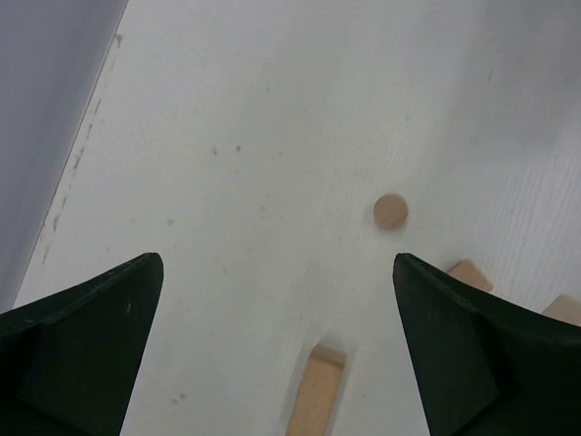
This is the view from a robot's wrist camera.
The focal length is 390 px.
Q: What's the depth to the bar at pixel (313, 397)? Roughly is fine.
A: 32 centimetres
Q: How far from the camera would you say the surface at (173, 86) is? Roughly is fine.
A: 44 centimetres
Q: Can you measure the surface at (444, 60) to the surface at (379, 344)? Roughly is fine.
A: 28 centimetres
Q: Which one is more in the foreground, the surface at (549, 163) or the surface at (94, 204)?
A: The surface at (549, 163)
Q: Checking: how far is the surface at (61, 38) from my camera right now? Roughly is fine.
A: 44 centimetres
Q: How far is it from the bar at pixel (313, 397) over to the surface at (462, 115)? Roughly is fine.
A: 29 centimetres
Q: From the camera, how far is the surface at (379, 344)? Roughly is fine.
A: 35 centimetres
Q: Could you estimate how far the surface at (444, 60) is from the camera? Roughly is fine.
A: 38 centimetres
